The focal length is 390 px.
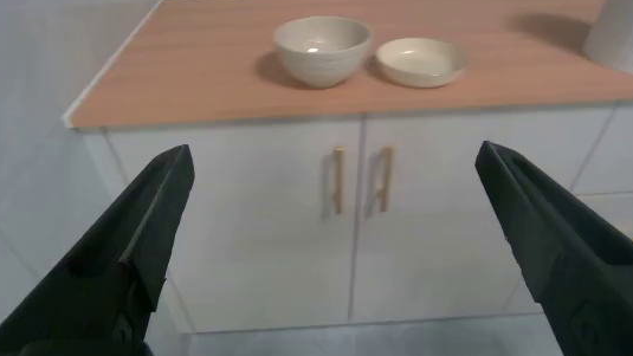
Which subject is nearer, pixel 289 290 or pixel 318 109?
pixel 318 109

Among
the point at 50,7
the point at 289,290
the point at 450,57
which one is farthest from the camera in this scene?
the point at 289,290

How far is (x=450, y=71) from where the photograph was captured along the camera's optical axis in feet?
2.025

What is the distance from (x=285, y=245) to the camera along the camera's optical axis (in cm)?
76.8

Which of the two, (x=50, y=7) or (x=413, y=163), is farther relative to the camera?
(x=413, y=163)

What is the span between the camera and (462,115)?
0.579 meters

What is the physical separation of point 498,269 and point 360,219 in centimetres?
37.2

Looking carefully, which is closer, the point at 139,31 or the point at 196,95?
the point at 196,95

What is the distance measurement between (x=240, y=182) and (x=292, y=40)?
24.4cm

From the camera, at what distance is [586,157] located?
659mm

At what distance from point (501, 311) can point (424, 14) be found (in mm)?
762

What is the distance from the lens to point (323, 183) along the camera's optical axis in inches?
25.82

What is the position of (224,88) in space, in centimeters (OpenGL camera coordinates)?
(-13.9, 13.6, -57.8)

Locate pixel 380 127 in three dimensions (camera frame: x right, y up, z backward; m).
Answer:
(0.097, 0.077, -0.583)

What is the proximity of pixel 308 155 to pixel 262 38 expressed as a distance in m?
0.291

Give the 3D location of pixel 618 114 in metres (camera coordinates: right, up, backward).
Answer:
(0.469, 0.099, -0.599)

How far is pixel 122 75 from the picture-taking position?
617mm

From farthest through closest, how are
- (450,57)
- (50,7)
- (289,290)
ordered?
(289,290), (450,57), (50,7)

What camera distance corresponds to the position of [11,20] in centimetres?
42.4

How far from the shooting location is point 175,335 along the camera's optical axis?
3.072ft

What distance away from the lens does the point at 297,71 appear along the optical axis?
21.33 inches

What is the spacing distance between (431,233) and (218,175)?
42.4 centimetres

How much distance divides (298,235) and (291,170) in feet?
0.568
